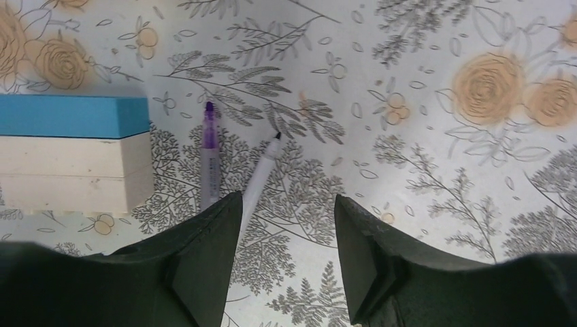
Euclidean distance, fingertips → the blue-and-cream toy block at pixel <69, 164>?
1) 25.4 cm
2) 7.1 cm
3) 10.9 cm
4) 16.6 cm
3) 10.9 cm
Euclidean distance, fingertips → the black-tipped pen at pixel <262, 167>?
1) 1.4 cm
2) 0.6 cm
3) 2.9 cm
3) 2.9 cm
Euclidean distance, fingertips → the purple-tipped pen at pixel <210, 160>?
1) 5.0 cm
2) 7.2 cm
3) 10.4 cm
1) 5.0 cm
